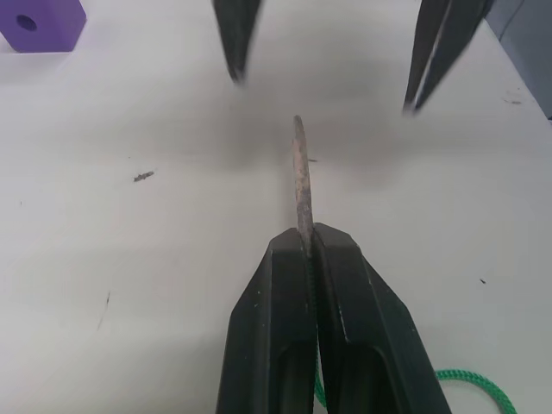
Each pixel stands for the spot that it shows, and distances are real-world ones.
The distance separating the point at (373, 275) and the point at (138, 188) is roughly 8.9 cm.
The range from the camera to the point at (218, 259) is 10.7 cm.
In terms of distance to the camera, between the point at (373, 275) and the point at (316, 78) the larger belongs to the point at (316, 78).
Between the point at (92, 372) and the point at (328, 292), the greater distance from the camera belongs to the point at (92, 372).
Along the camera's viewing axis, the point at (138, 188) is 12.2 cm out.
